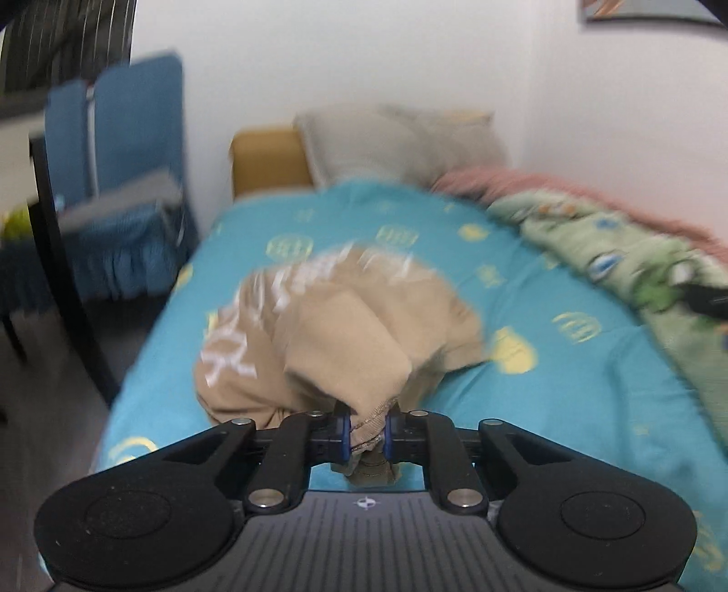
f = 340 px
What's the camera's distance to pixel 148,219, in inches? 26.2
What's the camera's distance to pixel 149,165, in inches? 34.5
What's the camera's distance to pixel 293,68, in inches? 33.8
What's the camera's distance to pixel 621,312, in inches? 16.5
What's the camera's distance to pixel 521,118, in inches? 41.9
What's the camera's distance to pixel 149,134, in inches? 32.5
